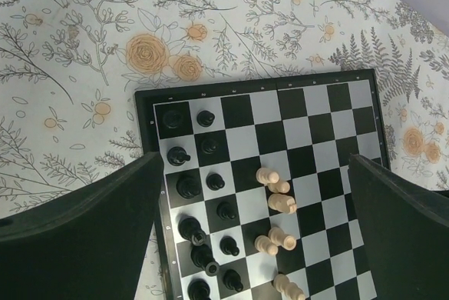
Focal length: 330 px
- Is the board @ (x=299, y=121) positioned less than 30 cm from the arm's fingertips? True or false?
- true
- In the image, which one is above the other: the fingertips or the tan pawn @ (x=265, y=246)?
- the fingertips
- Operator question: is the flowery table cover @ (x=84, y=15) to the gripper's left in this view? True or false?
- true
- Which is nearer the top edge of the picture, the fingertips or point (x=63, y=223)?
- the fingertips
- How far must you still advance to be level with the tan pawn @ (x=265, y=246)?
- 2.7 cm
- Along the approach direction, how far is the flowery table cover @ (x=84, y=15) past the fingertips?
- 17.9 cm
